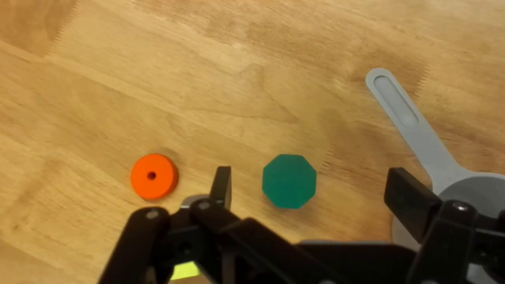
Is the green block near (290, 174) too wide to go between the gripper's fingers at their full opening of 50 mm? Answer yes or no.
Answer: no
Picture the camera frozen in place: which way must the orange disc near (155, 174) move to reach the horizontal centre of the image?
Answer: right
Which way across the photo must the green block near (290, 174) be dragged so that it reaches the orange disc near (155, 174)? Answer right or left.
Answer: left
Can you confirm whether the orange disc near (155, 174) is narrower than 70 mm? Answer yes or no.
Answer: yes
